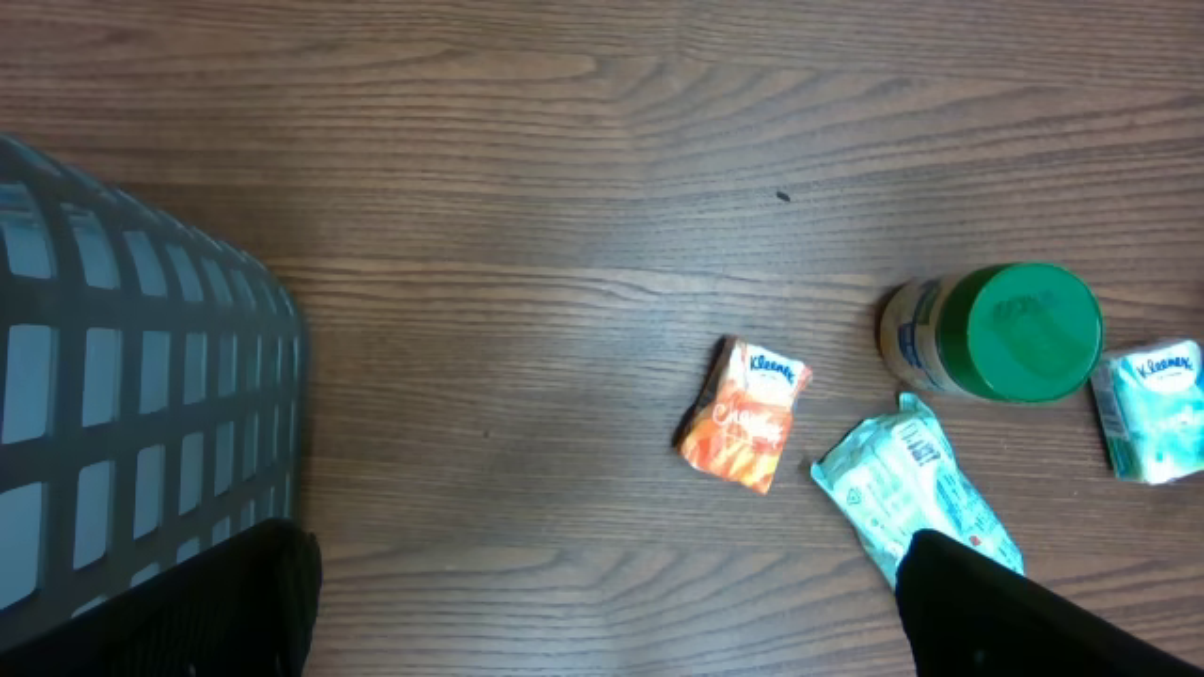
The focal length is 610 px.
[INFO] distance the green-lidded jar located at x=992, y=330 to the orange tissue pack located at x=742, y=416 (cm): 12.3
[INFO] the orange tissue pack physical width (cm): 5.0
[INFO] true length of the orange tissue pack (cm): 7.3
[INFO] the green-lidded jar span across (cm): 6.1
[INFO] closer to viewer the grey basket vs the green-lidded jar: grey basket
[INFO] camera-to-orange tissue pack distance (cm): 32.5
